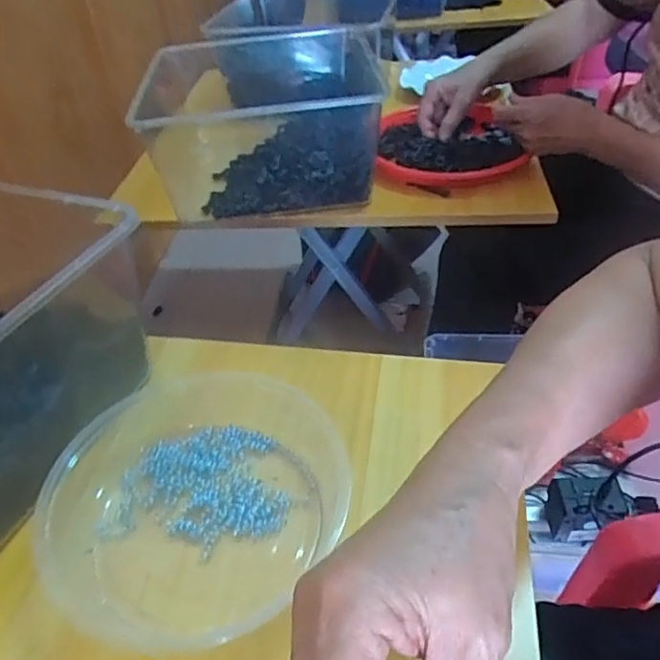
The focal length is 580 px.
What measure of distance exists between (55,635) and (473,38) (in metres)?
1.56

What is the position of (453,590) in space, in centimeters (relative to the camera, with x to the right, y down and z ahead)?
(4.1, 8.7, 19.3)

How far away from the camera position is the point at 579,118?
2.264 feet

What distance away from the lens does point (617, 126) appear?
690mm

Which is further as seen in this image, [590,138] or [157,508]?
[590,138]

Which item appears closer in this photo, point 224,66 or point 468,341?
point 468,341

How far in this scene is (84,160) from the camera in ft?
3.99

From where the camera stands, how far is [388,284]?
1.30 m

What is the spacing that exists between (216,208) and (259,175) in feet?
0.26

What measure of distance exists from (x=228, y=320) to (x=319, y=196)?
727 mm

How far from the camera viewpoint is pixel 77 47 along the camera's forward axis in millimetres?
1150

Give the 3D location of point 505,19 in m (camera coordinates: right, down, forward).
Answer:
(0.434, -0.768, 1.429)

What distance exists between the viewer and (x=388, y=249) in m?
1.25

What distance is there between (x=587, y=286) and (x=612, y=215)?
0.50m

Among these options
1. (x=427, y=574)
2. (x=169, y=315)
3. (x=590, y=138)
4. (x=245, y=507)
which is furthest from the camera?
(x=169, y=315)

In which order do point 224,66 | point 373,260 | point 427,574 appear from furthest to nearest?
1. point 373,260
2. point 224,66
3. point 427,574

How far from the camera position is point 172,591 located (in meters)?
0.35

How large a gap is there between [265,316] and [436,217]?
28.98 inches

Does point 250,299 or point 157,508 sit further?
point 250,299

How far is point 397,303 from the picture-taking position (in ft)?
4.37

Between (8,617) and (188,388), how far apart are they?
6.92 inches

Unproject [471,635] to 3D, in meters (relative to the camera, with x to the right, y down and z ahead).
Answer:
(0.046, 0.100, 0.188)

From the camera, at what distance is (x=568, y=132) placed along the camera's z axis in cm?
71.0
